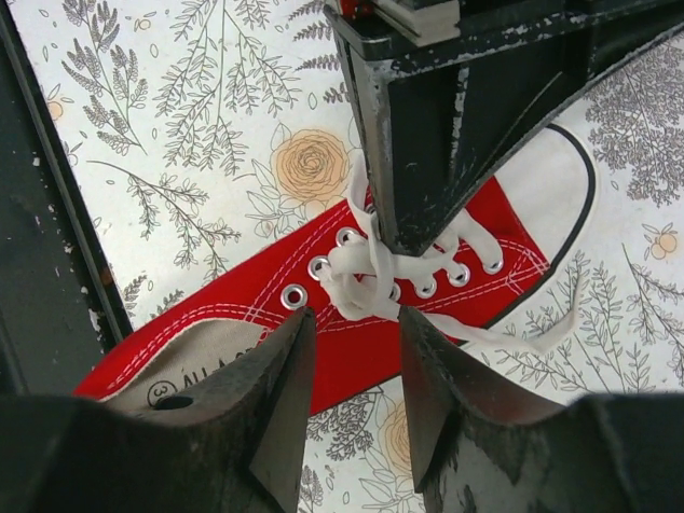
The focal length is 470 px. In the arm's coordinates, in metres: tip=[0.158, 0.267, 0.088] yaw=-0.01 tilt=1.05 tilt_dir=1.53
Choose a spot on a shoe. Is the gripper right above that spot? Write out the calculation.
Shoe: pixel (329, 271)
Going straight down, the gripper lands at: (354, 320)
Error right in the picture ≈ -0.008 m
Error up in the picture ≈ 0.018 m
Picture right, in the arm's axes = (cos(yaw), sin(yaw)) = (cos(-0.01), sin(-0.01)) = (1.000, -0.010)
Picture up, in the arm's axes = (-sin(yaw), cos(yaw)) = (0.010, 1.000)
Move = error right · picture right + error up · picture up = -0.008 · (1.000, -0.010) + 0.018 · (0.010, 1.000) = (-0.008, 0.018) m
New position = tip + move = (0.158, 0.267) + (-0.008, 0.018) = (0.150, 0.285) m
Distance to move = √((-0.008)² + 0.018²) = 0.01970 m
Lined up (within 0.02 m)? 0.01970 < 0.02, so yes
